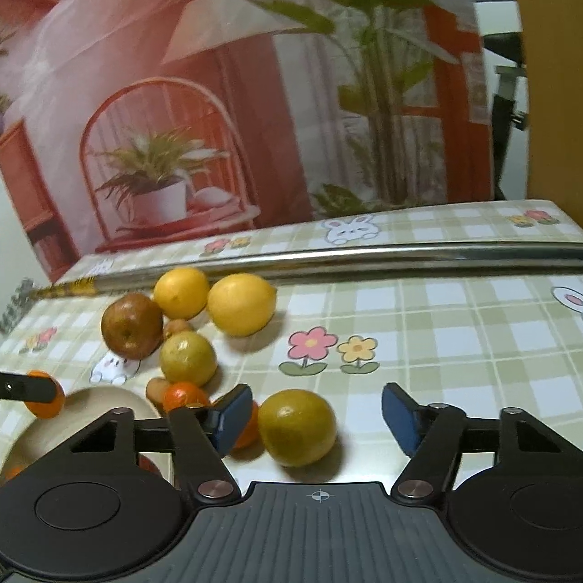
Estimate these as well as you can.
Q: Quick one: is the yellow-green citrus @ <296, 426> under 80 mm wide? True or false?
A: true
Q: Tell me the distance from the viewpoint to the yellow-green citrus @ <296, 426>.
A: about 181 mm
